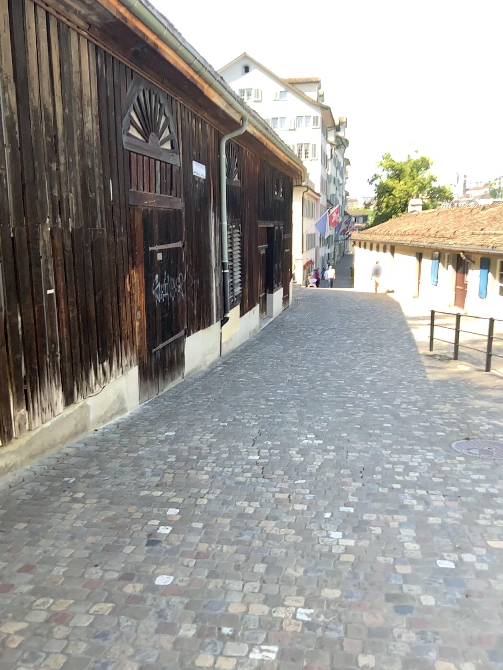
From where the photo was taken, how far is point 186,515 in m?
3.80

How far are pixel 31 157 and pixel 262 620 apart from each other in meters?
4.02

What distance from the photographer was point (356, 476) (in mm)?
4570

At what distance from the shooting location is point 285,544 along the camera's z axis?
3375mm

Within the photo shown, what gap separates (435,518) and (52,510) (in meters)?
2.61

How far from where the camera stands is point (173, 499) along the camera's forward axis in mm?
4066

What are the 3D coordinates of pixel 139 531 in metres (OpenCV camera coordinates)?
(-0.72, 1.26, 3.53)

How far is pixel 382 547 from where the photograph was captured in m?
3.31

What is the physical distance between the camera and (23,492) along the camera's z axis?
165 inches

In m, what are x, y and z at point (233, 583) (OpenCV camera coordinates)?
(-0.10, 1.31, 2.91)

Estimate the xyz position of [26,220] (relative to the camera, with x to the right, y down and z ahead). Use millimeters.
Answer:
(-1884, -943, 4641)

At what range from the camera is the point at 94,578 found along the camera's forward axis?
116 inches

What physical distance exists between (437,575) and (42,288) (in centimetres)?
380

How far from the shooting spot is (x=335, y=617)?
259cm

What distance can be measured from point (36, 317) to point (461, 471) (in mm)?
3858

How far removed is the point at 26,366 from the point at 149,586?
251 cm

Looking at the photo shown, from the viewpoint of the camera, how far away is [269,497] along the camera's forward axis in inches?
163
